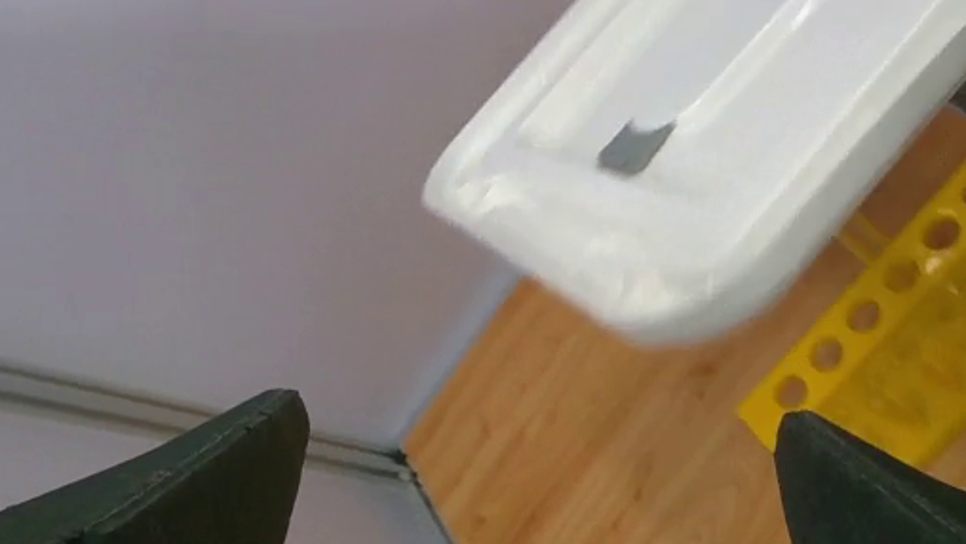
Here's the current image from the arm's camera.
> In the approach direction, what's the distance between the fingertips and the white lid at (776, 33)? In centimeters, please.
14.8 centimeters
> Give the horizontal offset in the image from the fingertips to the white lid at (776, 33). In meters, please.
0.070 meters right
